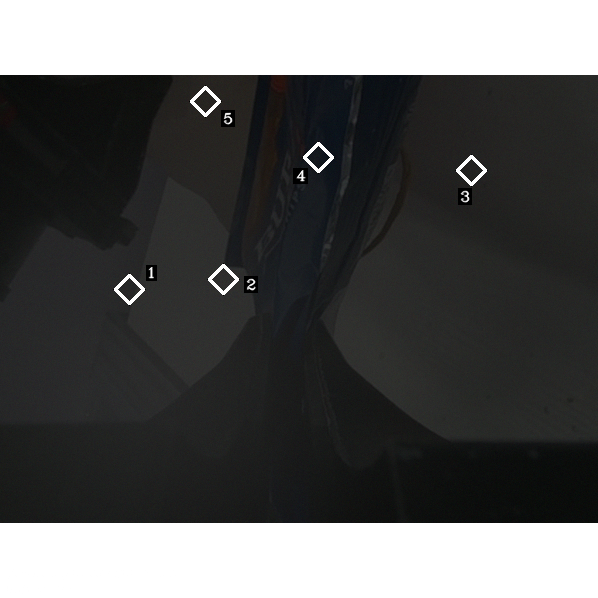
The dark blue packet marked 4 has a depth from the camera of 12.8 centimeters.
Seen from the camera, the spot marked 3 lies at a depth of 37.5 centimeters.
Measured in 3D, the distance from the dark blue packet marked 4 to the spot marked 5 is 18.6 centimeters.
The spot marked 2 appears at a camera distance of 55.9 centimeters.
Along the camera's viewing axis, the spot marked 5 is 29.0 centimeters out.
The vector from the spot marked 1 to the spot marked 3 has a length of 48.3 centimeters.
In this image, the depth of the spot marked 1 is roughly 71.2 centimeters.
